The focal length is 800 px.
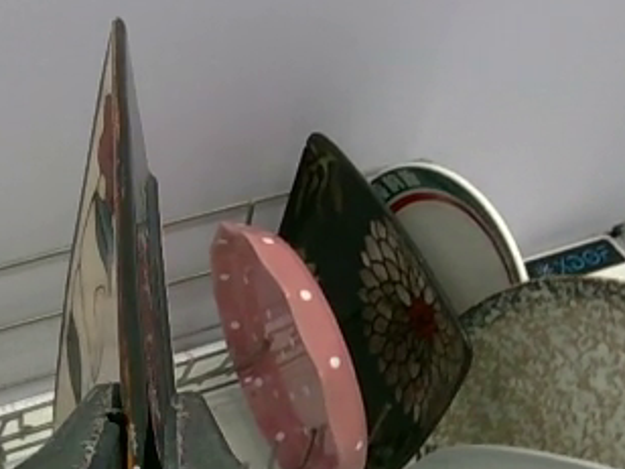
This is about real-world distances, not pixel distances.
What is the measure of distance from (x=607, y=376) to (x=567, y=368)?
0.023 metres

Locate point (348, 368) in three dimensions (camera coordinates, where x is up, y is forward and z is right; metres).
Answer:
(-0.074, 0.441, 0.019)

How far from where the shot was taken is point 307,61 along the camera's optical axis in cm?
51.0

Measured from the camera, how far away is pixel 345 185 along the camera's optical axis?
0.525 m

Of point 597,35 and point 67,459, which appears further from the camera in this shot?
point 597,35

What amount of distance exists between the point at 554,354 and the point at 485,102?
229mm

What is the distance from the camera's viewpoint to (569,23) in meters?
0.607

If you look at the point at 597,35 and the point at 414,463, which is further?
the point at 597,35

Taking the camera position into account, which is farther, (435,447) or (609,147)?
(609,147)

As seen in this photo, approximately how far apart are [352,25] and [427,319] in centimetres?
18.4

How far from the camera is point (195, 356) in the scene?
0.645m

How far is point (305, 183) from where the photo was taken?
0.556 meters

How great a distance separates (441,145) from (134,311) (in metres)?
0.520

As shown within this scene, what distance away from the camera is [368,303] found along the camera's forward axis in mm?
547

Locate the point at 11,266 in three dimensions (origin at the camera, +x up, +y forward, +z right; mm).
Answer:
(-20, 502, -197)

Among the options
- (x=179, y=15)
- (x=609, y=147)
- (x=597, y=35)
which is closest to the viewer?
(x=179, y=15)

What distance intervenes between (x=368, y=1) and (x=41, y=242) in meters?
0.252

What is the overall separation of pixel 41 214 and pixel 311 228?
0.619ft

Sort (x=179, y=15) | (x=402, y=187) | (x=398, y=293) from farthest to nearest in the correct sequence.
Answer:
1. (x=402, y=187)
2. (x=398, y=293)
3. (x=179, y=15)

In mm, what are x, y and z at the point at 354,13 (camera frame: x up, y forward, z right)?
(131, 503, 23)

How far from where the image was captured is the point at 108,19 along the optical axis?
16.41 inches

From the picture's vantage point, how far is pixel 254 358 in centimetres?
58.2

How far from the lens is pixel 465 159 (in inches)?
26.33
